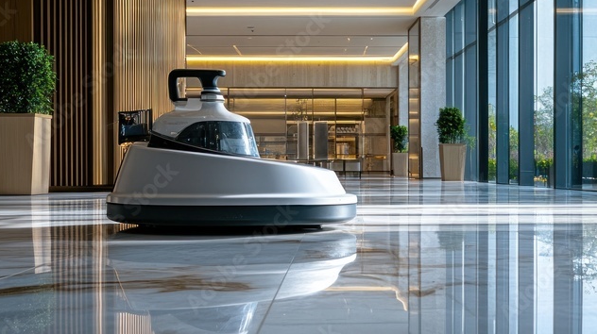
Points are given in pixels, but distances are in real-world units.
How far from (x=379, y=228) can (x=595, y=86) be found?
27.4 ft

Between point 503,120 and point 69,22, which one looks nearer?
point 69,22

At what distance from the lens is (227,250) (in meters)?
3.17

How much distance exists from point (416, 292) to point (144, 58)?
10.5m

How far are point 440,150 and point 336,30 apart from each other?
6.58 metres

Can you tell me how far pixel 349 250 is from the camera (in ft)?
10.4

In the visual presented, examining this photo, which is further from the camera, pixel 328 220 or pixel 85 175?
pixel 85 175

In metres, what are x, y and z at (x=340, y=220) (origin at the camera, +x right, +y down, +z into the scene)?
(0.23, 0.29, 4.09)

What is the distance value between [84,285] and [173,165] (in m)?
1.62

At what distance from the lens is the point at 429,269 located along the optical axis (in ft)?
8.39

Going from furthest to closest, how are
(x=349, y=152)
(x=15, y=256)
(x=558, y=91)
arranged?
1. (x=349, y=152)
2. (x=558, y=91)
3. (x=15, y=256)

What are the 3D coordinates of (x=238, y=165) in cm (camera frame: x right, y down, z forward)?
(-29, -1, 372)

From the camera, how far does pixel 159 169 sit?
3794 millimetres

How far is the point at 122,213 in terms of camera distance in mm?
3951

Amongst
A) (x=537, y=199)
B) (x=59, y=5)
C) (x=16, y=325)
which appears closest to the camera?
(x=16, y=325)

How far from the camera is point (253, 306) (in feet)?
6.02

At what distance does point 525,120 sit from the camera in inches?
590

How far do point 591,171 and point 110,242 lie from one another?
9.82 metres

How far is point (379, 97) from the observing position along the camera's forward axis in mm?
30605

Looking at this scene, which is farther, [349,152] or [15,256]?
[349,152]

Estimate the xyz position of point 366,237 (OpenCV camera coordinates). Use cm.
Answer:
(34, 36, 385)

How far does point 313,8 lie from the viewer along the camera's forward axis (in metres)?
20.8

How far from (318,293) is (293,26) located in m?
20.9
